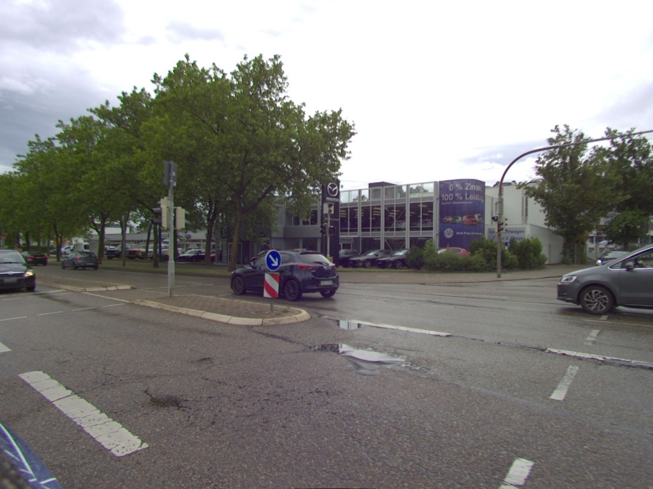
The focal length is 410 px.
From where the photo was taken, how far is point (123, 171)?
2513cm

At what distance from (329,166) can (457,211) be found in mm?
10915

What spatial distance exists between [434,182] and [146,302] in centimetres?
2592

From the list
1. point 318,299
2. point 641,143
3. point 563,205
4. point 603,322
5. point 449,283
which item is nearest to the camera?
point 603,322

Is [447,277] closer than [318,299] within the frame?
No

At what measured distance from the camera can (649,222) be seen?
1484 inches

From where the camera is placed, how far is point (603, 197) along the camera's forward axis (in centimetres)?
3179

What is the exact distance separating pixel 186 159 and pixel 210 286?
25.3ft

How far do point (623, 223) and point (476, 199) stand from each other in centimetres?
2108

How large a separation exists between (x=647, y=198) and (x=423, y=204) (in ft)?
84.9

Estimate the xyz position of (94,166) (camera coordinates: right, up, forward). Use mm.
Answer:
(-16387, 5357, 29264)

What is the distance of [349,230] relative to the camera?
3873 cm

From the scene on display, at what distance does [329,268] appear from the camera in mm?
11079

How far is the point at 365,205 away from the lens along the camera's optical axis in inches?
1434

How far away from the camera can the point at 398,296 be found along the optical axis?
1329 centimetres

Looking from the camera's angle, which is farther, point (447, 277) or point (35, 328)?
point (447, 277)

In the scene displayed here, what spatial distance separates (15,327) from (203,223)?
27.1m

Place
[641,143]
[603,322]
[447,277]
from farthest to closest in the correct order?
1. [641,143]
2. [447,277]
3. [603,322]

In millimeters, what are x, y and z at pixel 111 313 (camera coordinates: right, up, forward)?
(-5108, -1584, 9821)

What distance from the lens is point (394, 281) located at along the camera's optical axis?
2032 cm

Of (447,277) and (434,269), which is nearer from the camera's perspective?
(447,277)

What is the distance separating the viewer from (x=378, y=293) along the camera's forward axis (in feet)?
47.6

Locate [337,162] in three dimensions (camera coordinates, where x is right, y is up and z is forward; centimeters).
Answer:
(72, 493, 2525)
